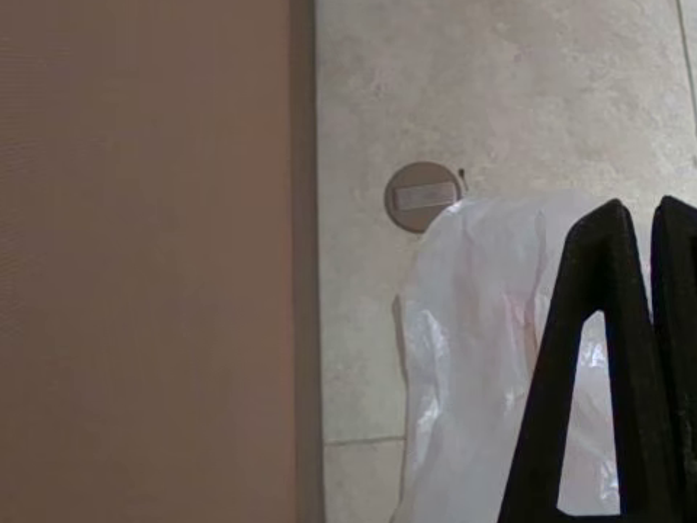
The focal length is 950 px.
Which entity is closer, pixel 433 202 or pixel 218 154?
pixel 218 154

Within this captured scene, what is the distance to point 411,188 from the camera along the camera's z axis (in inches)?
29.42

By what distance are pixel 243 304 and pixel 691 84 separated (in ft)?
1.388

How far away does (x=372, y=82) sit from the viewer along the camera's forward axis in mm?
790

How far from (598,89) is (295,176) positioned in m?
0.261

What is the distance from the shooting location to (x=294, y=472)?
615 mm

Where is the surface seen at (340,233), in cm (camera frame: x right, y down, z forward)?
(-0.3, -2.2, 73.9)

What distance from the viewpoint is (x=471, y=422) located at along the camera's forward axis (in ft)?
2.051

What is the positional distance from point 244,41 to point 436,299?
0.681ft

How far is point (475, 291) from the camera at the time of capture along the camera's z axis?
641 millimetres

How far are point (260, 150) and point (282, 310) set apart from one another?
0.337ft

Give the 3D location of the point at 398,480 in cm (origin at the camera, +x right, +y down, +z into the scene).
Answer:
(3.5, 15.0, 65.5)

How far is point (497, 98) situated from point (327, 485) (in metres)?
0.334

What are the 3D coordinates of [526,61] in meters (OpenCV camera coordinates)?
(0.148, -0.167, 0.781)

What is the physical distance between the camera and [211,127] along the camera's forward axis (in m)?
0.555

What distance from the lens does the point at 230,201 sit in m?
0.567

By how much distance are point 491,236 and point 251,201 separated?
0.547ft

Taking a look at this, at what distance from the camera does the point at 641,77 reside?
2.493 ft

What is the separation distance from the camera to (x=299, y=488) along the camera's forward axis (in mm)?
623
